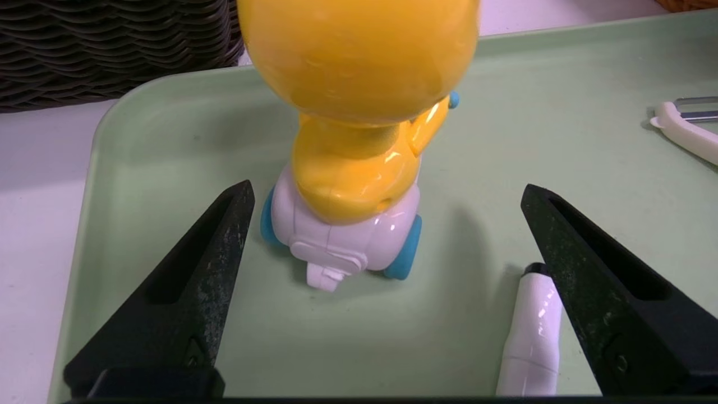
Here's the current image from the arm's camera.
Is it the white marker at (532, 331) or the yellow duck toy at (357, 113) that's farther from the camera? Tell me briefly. The white marker.
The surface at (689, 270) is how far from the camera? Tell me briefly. Approximately 14.6 centimeters.
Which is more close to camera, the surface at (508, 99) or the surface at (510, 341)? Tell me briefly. It looks like the surface at (510, 341) is nearer.
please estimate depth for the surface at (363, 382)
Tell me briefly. About 12.5 centimeters from the camera.
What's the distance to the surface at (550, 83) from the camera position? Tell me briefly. Somewhere near 19.7 centimeters.
